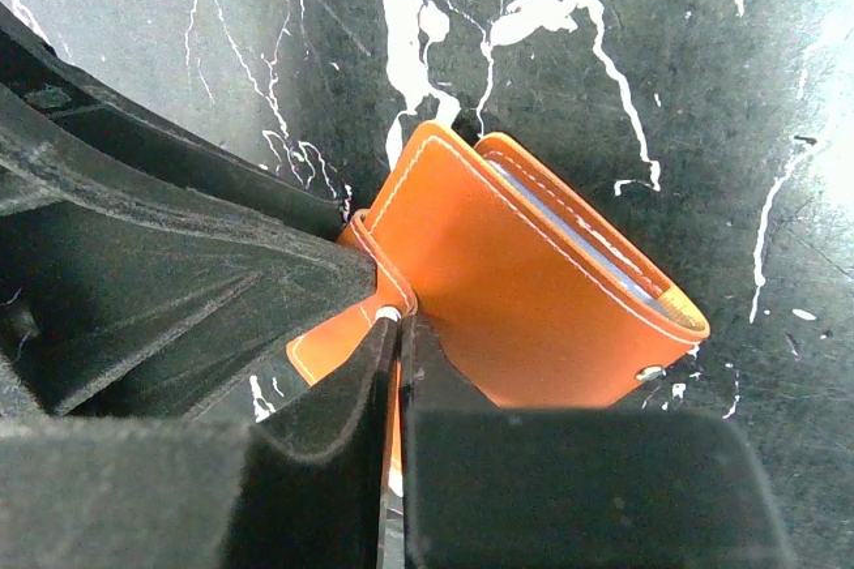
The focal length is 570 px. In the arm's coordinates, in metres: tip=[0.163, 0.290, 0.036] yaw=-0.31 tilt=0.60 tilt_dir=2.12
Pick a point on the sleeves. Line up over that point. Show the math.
Sleeves: at (586, 249)
Where the gripper would land: (438, 287)
Gap right in the image ~ 0.044 m
Gap up in the image ~ 0.029 m
Image right, in the arm's axes = (cos(yaw), sin(yaw)) = (cos(-0.31), sin(-0.31)) = (0.952, -0.305)
Image up, in the arm's axes = (-sin(yaw), cos(yaw)) = (0.305, 0.952)
Move = gap right * image right + gap up * image up = 0.044 * (0.952, -0.305) + 0.029 * (0.305, 0.952) = (0.051, 0.014) m
Goal = tip + move = (0.163, 0.290) + (0.051, 0.014) = (0.214, 0.304) m
Distance to move = sqrt(0.051**2 + 0.014**2) = 0.053 m
Lined up already (within 0.02 m)? 0.053 >= 0.02, so no
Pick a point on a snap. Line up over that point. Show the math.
Snap: at (652, 371)
Where the gripper would land: (438, 287)
Gap right in the image ~ 0.062 m
Gap up in the image ~ 0.002 m
Image right, in the arm's axes = (cos(yaw), sin(yaw)) = (cos(-0.31), sin(-0.31)) = (0.952, -0.305)
Image up, in the arm's axes = (-sin(yaw), cos(yaw)) = (0.305, 0.952)
Move = gap right * image right + gap up * image up = 0.062 * (0.952, -0.305) + 0.002 * (0.305, 0.952) = (0.060, -0.017) m
Goal = tip + move = (0.163, 0.290) + (0.060, -0.017) = (0.223, 0.273) m
Distance to move = sqrt(0.060**2 + (-0.017)**2) = 0.062 m
Lined up already (within 0.02 m)? 0.062 >= 0.02, so no
